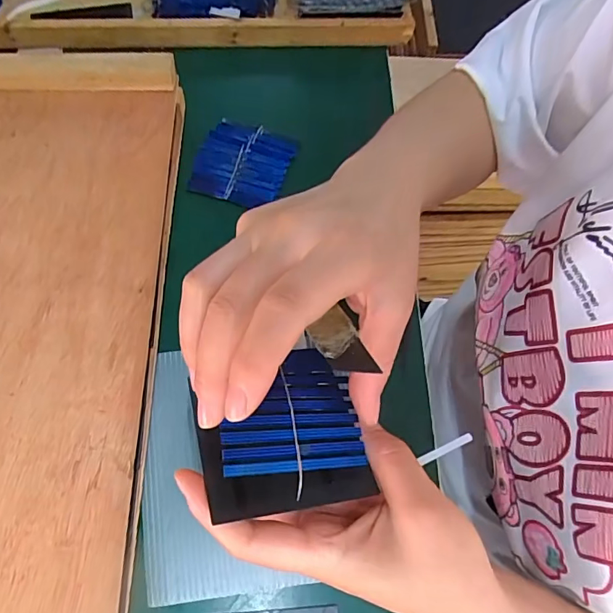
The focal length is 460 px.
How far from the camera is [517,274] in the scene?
1.024ft

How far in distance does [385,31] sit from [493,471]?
38.8 centimetres

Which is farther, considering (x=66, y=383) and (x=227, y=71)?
(x=227, y=71)

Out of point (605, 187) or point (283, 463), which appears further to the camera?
point (605, 187)

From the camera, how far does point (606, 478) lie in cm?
24.9

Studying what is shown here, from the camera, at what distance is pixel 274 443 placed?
0.657 feet

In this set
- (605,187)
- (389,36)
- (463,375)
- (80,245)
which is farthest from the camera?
(389,36)

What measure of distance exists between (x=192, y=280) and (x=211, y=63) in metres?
0.321

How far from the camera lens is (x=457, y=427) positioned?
384mm

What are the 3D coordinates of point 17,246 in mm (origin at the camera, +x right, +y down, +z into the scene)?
(-200, -41, 305)

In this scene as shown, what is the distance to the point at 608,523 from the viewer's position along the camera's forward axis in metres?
0.239

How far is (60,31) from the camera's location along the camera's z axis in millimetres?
413

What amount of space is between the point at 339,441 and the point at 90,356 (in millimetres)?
168

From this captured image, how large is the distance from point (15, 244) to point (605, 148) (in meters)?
0.363

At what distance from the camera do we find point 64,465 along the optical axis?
0.808 ft

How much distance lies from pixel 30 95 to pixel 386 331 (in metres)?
0.341

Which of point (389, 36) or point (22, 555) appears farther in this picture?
point (389, 36)

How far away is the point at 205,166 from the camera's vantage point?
0.385 m

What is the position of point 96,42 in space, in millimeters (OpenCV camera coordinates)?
(-192, -235, 429)

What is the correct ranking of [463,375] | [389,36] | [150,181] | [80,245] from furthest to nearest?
[389,36] → [463,375] → [150,181] → [80,245]

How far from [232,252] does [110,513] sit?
0.530 ft

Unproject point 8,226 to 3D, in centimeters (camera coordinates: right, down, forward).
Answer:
(-20.9, -5.5, 31.0)

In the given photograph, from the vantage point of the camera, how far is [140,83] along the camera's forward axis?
368mm
